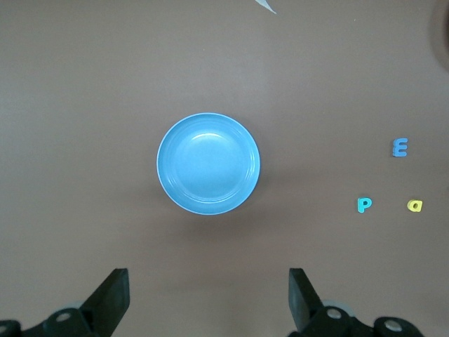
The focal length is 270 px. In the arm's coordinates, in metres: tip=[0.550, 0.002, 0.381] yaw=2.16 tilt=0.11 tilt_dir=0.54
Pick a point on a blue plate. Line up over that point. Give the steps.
Blue plate: pixel (208, 154)
Spot straight below the gripper: (222, 164)
Error right in the image ≈ -0.028 m
Error up in the image ≈ 0.021 m
Image right, in the arm's axes = (cos(yaw), sin(yaw)) = (cos(2.16), sin(2.16)) = (-0.556, 0.831)
Image up, in the arm's axes = (-sin(yaw), cos(yaw)) = (-0.831, -0.556)
Move = error right · image right + error up · image up = -0.028 · (-0.556, 0.831) + 0.021 · (-0.831, -0.556) = (-0.002, -0.035) m
New position = tip + move = (0.550, 0.002) + (-0.002, -0.035) = (0.548, -0.033) m
Distance to move = √((-0.002)² + (-0.035)²) = 0.035 m
Lined up before moving (within 0.02 m)? 0.035 ≥ 0.02, so no
